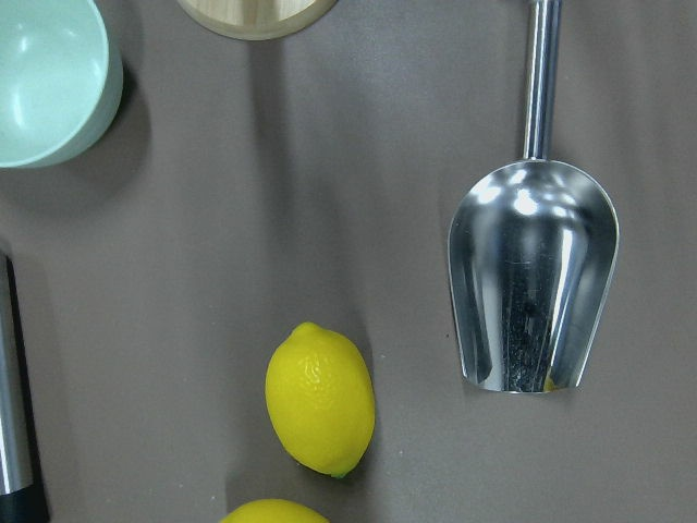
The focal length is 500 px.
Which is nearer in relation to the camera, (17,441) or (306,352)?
(306,352)

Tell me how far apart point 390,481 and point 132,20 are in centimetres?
38.4

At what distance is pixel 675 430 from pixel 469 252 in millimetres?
178

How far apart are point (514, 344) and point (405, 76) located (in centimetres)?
19.6

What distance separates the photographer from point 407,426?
0.341 m

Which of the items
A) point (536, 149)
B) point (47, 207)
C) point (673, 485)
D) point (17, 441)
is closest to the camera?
point (536, 149)

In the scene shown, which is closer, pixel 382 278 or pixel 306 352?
pixel 306 352

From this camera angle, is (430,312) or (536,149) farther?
(430,312)

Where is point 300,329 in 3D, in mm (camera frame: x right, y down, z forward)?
(-31, 43, 313)

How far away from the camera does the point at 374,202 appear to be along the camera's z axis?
35.1cm

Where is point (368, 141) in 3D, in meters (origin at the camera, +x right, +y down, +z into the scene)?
(0.013, -0.084, 0.354)

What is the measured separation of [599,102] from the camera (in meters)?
0.338

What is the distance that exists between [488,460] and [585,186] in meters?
0.186

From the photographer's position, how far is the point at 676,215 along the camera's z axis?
32.8 centimetres

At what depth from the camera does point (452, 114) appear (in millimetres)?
348

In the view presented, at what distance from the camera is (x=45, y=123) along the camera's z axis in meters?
0.376

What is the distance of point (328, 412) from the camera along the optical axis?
0.284 m

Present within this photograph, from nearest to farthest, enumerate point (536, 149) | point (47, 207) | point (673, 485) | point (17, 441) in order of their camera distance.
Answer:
point (536, 149) → point (673, 485) → point (17, 441) → point (47, 207)

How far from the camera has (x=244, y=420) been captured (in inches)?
13.92

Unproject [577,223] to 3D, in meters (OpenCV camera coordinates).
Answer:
(0.134, -0.021, 0.296)

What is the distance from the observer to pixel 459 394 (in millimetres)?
338

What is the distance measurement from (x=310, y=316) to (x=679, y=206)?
0.255m
